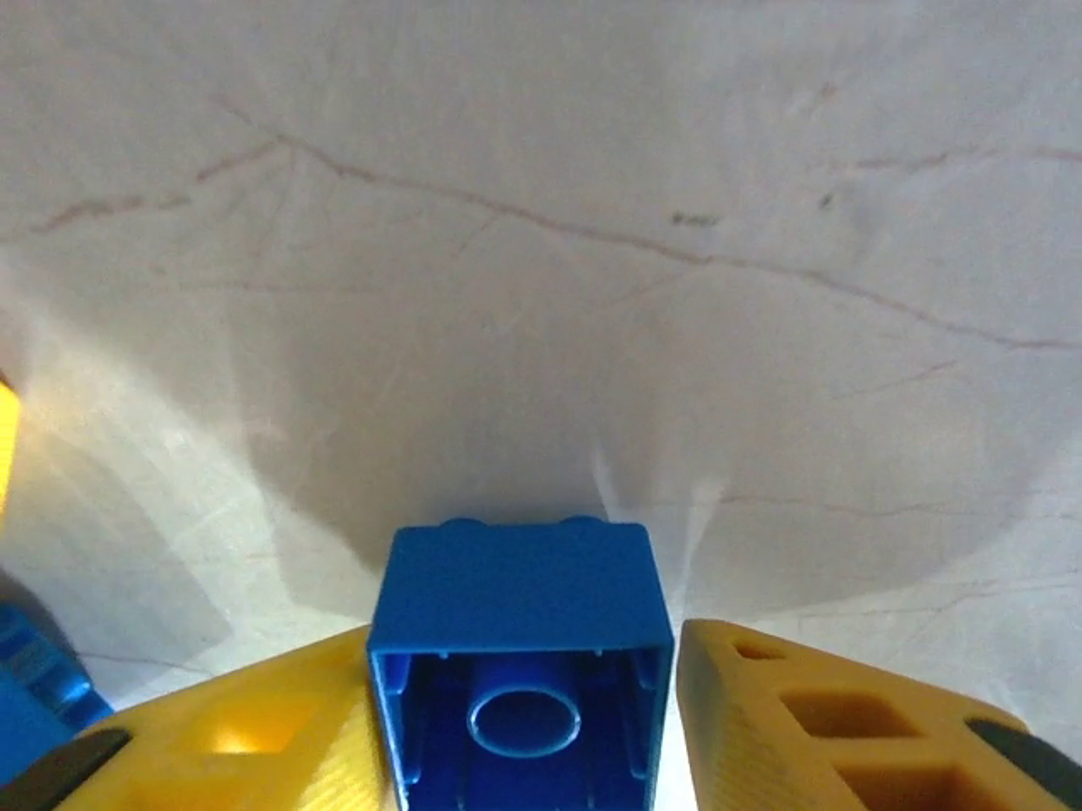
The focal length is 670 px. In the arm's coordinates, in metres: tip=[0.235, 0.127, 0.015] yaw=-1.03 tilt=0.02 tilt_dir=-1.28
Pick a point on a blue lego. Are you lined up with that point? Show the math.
Blue lego: pixel (519, 641)
Where the gripper would land: (543, 658)
Gap right in the picture ~ -0.004 m
Gap up in the picture ~ 0.017 m
Picture right, in the arm's axes = (cos(yaw), sin(yaw)) = (cos(-1.03), sin(-1.03)) = (0.515, -0.857)
Picture up, in the arm's axes = (-sin(yaw), cos(yaw)) = (0.857, 0.515)
Move = gap right * picture right + gap up * picture up = -0.004 * (0.515, -0.857) + 0.017 * (0.857, 0.515) = (0.013, 0.012) m
New position = tip + move = (0.235, 0.127) + (0.013, 0.012) = (0.248, 0.139) m
Distance to move = sqrt(0.013**2 + 0.012**2) = 0.018 m
Lined up (within 0.02 m)? 0.018 < 0.02, so yes
